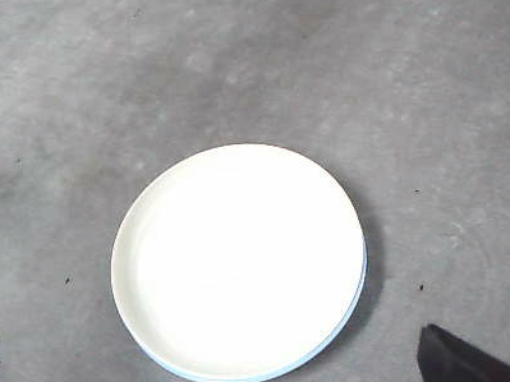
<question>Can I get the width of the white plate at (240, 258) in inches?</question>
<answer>roughly 7.9 inches</answer>
